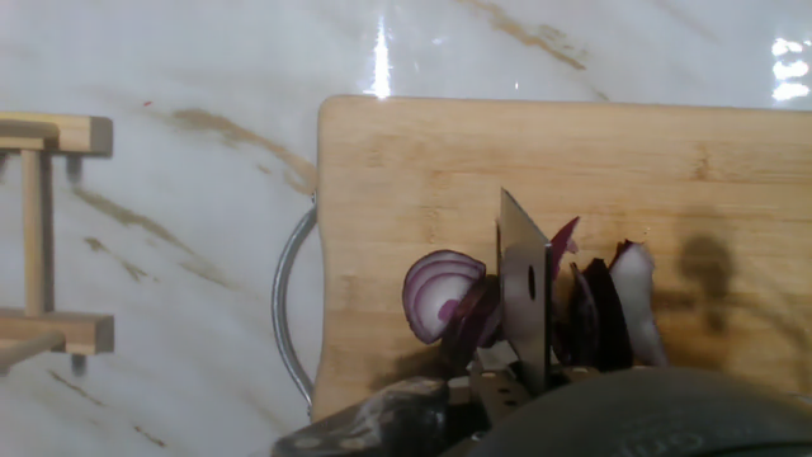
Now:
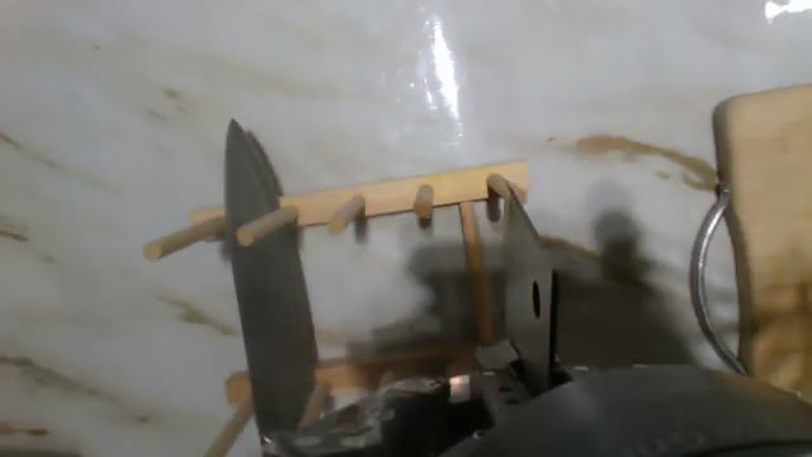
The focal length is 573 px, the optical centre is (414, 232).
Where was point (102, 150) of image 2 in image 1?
out of view
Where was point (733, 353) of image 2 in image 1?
[311, 377]
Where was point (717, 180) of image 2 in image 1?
[315, 186]
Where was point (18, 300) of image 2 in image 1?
out of view
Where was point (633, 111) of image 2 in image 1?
[239, 94]
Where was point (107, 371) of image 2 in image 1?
out of view
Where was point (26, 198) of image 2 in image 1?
out of view
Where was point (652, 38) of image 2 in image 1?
[268, 22]
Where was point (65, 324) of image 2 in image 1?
out of view
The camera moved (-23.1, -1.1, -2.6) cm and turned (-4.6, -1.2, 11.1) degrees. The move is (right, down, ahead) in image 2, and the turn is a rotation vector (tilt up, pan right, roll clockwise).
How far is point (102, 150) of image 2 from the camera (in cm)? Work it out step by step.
Match in image 1: out of view, so can't triangulate
Estimated depth ~ 34.3 cm
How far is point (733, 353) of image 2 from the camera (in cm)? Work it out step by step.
Match in image 1: (311, 377)
Lens distortion: small
With the camera's turn undone = (311, 377) rotated by (4.6, 1.2, -11.1) degrees = (350, 344)
Shift in x = 350 - 733 = -383 px
Pixels from centre = 350 - 414 = -64 px
Depth = (focal length * move right - pixels from centre * move ahead) / shift = (573 * (-23.1) - (-64) * (-2.6)) / (-383) = (-13236.3 - 166.4) / (-383) = -13402.7 / (-383) = 35.0 cm
